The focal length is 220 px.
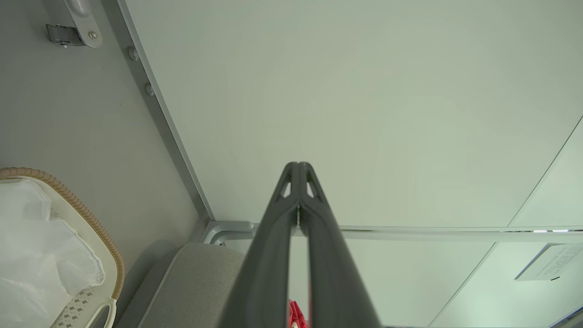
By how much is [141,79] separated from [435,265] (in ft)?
4.12

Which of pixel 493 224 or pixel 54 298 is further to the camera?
pixel 493 224

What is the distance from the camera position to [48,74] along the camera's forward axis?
0.41 m

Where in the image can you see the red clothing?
(294,315)

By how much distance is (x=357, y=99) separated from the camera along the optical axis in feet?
1.85

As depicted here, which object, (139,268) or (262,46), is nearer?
(262,46)

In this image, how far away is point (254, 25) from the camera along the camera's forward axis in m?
0.50

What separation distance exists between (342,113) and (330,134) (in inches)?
2.84

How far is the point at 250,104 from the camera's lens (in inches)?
24.04

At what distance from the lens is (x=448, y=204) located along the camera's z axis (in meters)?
0.72

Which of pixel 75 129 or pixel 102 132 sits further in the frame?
pixel 102 132

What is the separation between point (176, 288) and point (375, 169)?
636mm

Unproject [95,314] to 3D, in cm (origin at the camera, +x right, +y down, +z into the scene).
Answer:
(-34.1, 27.8, 35.7)

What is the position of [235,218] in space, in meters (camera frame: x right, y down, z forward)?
(-0.234, 0.266, 0.909)

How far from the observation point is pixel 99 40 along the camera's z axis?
43.8 centimetres

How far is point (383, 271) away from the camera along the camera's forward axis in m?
0.94

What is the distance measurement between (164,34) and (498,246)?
1.25 metres

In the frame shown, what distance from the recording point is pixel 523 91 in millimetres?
487
